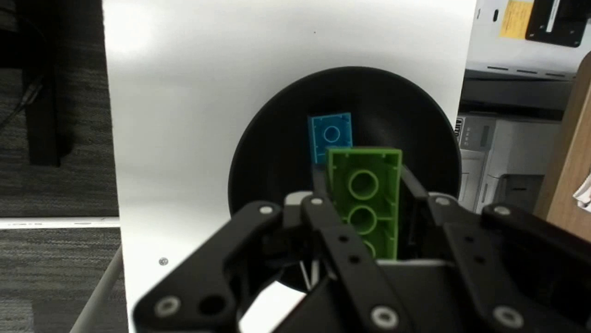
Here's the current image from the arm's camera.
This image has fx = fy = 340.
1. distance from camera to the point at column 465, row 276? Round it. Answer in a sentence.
Relative to the camera, the point at column 465, row 276 sits at a depth of 0.08 meters.
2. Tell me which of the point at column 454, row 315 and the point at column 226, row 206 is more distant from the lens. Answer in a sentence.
In this photo, of the point at column 454, row 315 and the point at column 226, row 206, the more distant one is the point at column 226, row 206.
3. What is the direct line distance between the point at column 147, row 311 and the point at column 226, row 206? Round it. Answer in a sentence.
As the crow flies, the point at column 147, row 311 to the point at column 226, row 206 is 0.22 meters.
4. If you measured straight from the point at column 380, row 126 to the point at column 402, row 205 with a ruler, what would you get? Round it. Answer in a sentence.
distance from the point at column 380, row 126 to the point at column 402, row 205 is roughly 0.13 meters
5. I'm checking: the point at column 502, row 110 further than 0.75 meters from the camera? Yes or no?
yes
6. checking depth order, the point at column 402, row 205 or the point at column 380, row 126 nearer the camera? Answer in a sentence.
Weighing the point at column 402, row 205 against the point at column 380, row 126 for camera distance, the nearer is the point at column 402, row 205.
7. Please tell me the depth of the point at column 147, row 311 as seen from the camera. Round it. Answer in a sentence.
Along the camera's viewing axis, the point at column 147, row 311 is 0.08 meters out.
